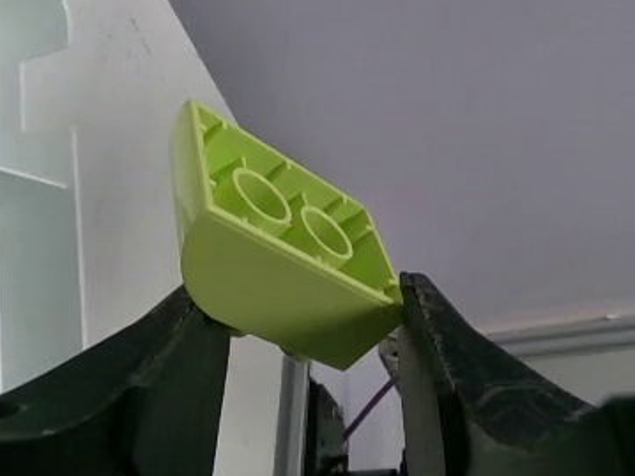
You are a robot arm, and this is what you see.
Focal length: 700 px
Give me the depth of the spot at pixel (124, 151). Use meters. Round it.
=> 0.37 meters
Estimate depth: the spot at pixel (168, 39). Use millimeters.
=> 437 millimeters
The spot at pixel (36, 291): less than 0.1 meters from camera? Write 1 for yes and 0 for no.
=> 0
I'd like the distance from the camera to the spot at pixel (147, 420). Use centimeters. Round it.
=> 8 centimeters
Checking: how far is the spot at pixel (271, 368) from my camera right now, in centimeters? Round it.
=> 52 centimeters
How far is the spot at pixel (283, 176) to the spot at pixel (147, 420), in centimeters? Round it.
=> 6 centimeters
